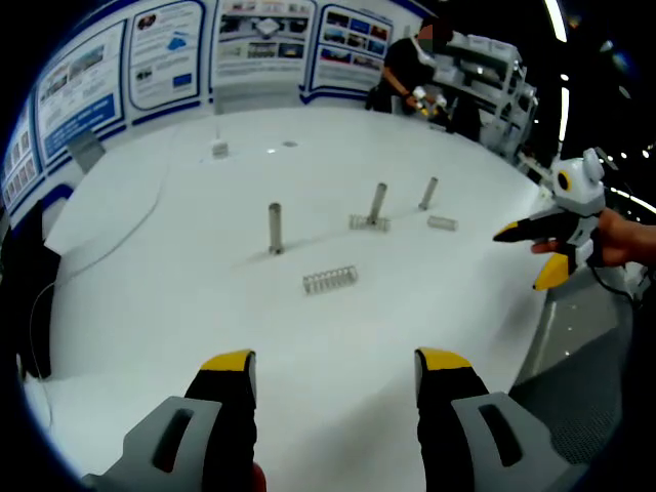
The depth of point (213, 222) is 25 cm.
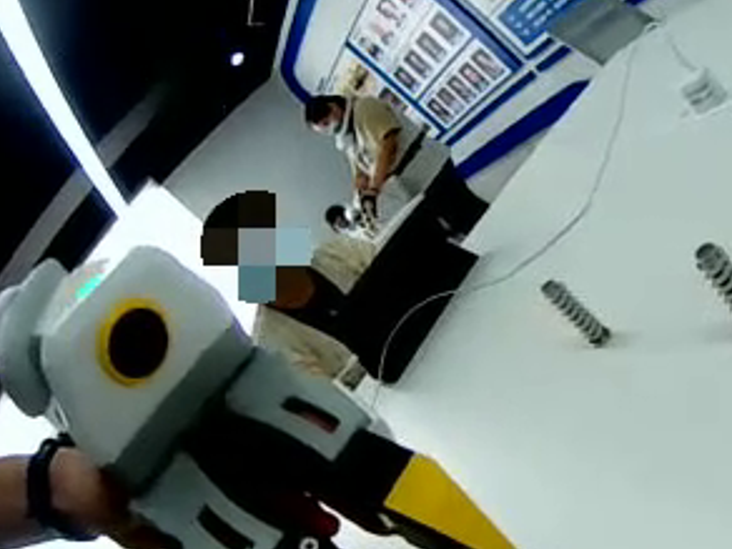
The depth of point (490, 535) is 13 cm.
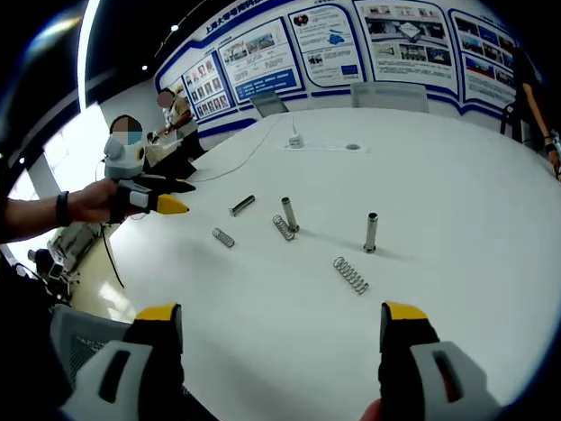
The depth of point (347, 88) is 170 cm.
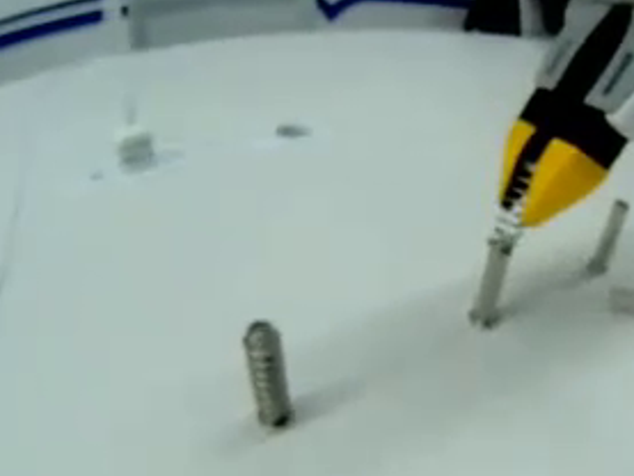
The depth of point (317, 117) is 56 cm.
